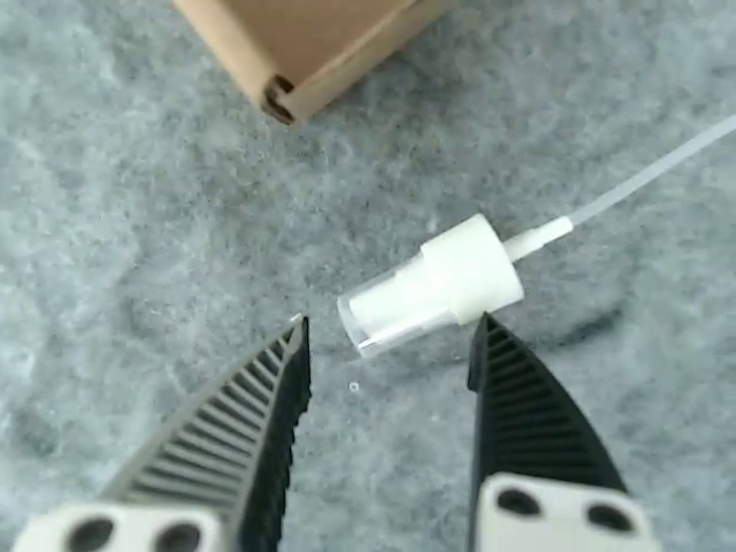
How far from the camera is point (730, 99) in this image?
0.130 m

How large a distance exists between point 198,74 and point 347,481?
11.7 centimetres

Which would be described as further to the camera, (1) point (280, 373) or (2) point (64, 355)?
(2) point (64, 355)

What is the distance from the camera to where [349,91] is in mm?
131

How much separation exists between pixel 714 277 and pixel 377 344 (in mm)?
91

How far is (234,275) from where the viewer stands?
0.450ft

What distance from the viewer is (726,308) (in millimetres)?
139

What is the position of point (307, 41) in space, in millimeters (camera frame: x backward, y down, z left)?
(-128, -58, 14)

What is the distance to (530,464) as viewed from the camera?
8.5 centimetres

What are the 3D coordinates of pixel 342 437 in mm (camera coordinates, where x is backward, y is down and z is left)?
(-146, 45, 7)

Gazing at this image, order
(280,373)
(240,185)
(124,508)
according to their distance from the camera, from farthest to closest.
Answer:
(240,185) → (280,373) → (124,508)

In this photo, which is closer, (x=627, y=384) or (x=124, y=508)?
(x=124, y=508)

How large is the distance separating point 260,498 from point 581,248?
100 mm

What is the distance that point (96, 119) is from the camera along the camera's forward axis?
133 mm

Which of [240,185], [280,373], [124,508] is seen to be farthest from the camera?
[240,185]

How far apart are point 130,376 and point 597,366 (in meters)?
0.127

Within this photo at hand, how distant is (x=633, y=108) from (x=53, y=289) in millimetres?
156

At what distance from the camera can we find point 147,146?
5.29 inches

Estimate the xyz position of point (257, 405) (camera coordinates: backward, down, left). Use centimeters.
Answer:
(-9.9, 2.4, 2.1)

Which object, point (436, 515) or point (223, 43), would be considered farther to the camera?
point (436, 515)

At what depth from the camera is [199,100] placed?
5.25 inches

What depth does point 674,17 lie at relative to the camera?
0.416 ft

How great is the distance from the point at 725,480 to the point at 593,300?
2.69 inches
